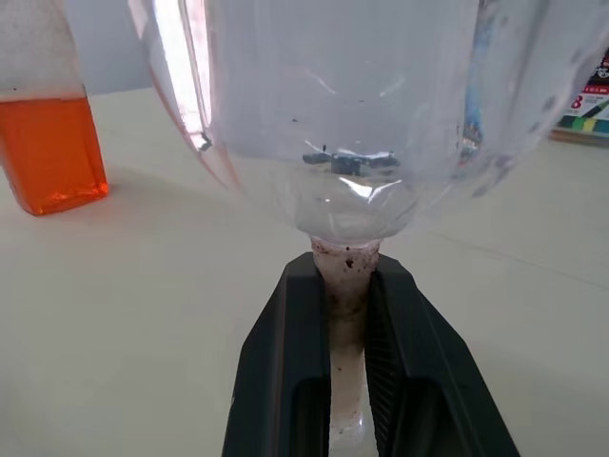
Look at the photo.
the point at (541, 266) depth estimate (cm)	20.2
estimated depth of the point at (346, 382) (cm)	8.7
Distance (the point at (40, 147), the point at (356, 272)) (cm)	23.8
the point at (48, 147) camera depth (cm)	23.3
